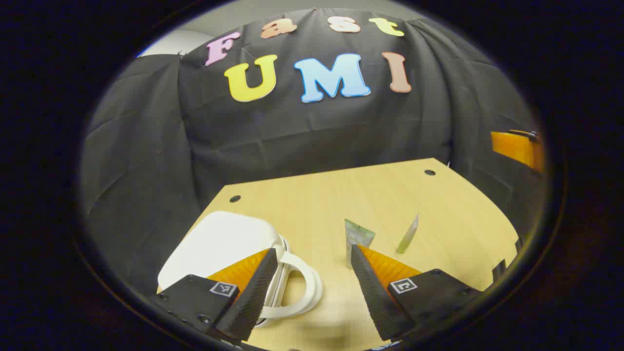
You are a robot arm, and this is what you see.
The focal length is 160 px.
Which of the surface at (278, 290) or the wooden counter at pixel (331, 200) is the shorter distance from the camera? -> The surface at (278, 290) sits closer.
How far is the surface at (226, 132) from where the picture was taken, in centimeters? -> The camera is 98.6 cm from the surface at (226, 132).
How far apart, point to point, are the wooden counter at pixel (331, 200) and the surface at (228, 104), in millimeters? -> It's about 1012 mm.
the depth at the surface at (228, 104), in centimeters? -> The camera is 87.9 cm from the surface at (228, 104).
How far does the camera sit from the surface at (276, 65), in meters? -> Around 0.740 m.
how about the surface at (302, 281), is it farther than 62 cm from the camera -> No
